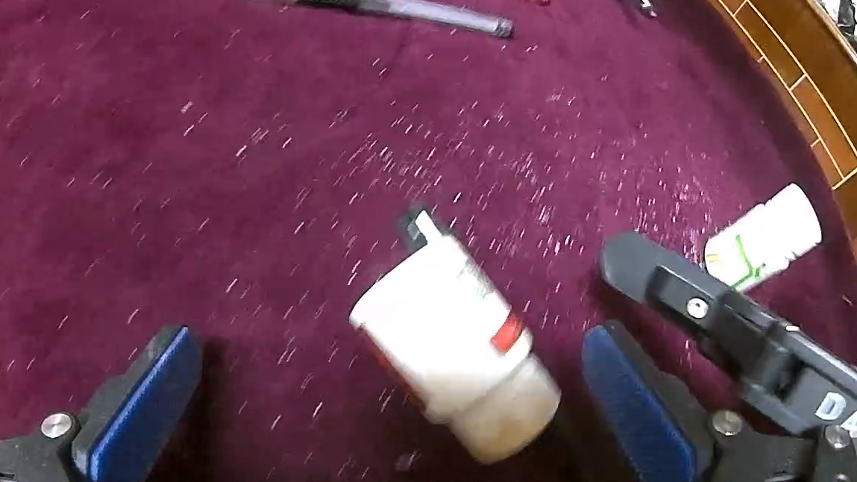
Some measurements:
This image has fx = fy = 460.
> Is the red-labelled white bottle located at (453,345) small enough across to fit a 0.6 in opening?
(1) Yes (2) No
(2)
> What depth does the camera see the maroon bench located at (192,151) at?
(1) 8 in (2) 6 in
(2)
> Please compute the straight-line distance between the red-labelled white bottle located at (453,345) and the maroon bench located at (192,151).
(1) 2 in (2) 4 in
(2)
